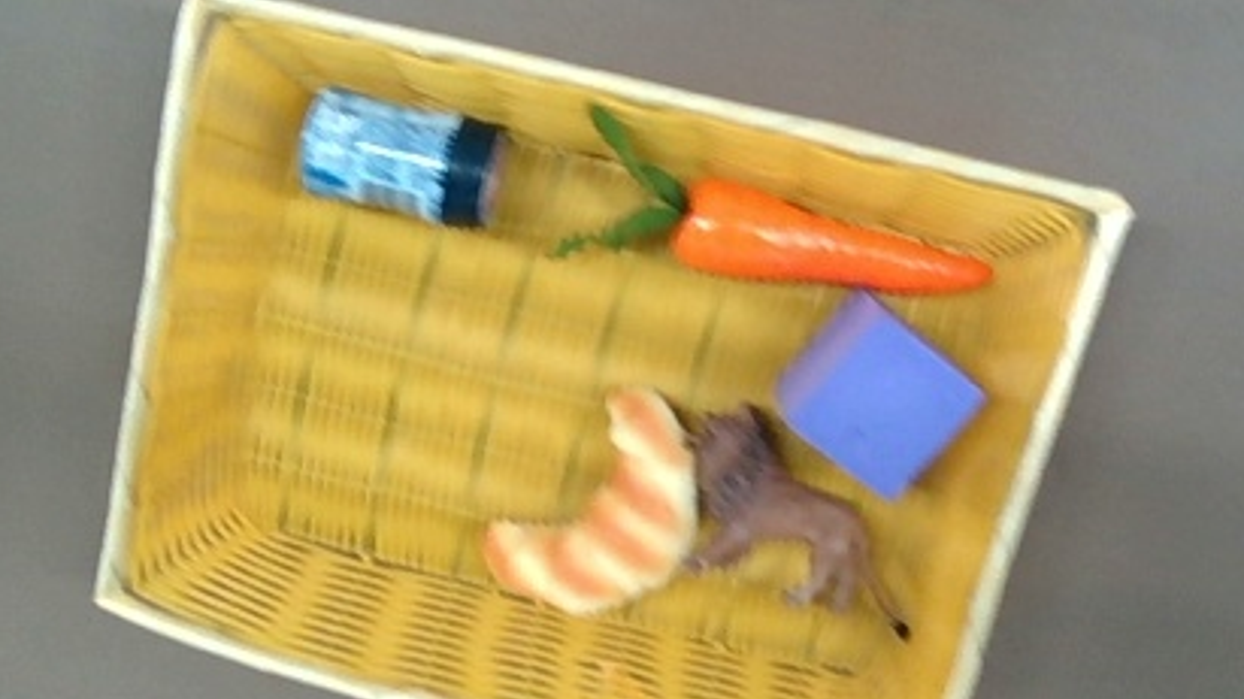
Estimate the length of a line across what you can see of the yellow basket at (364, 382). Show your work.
Actual size ≈ 38.9 cm
Opposite edges: (140, 311), (1025, 514)
Size in the image = √((1025 − 140)² + (514 − 311)²) = 908 px
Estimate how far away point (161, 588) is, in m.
0.54
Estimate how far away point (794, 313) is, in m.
0.55
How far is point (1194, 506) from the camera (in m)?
0.56
